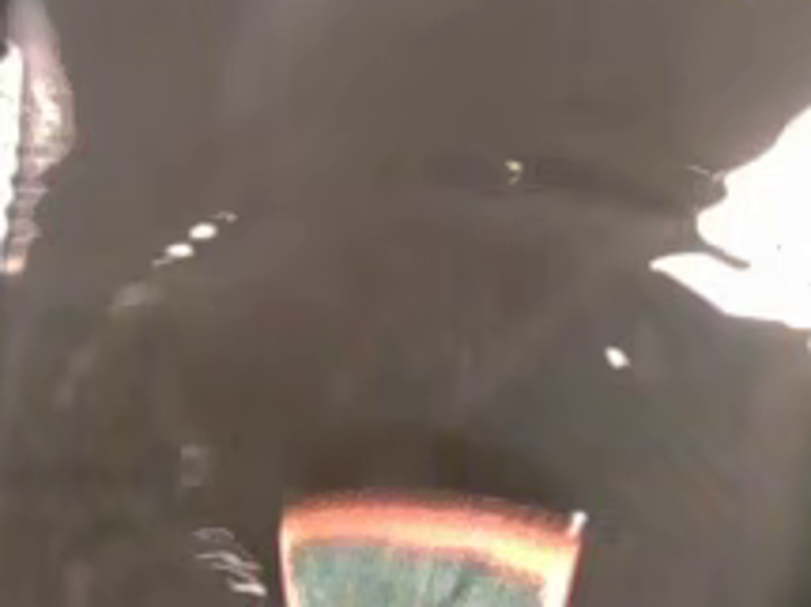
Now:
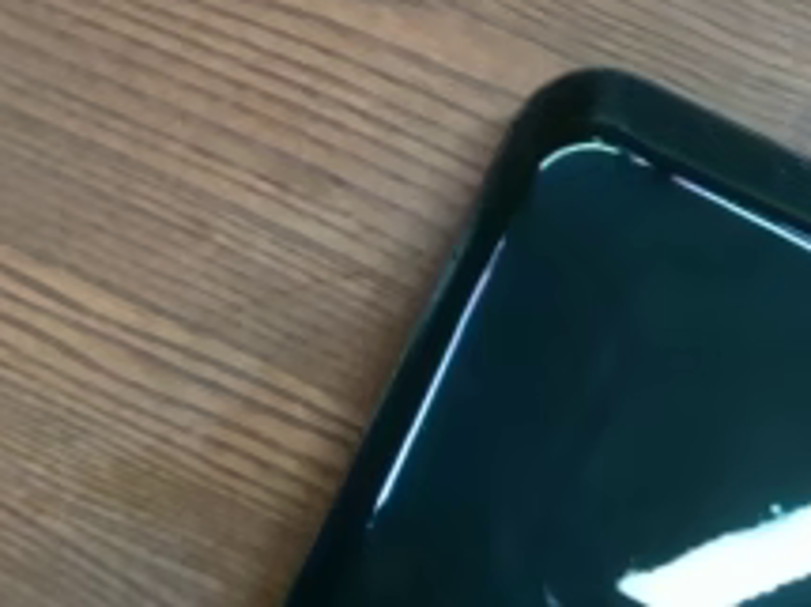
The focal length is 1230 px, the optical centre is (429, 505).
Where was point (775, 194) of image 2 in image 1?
out of view
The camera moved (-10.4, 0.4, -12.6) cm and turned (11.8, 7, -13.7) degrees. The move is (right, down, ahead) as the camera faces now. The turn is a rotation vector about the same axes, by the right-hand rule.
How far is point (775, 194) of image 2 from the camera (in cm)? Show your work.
In image 1: out of view, so can't triangulate
Depth by eye: about 35.1 cm
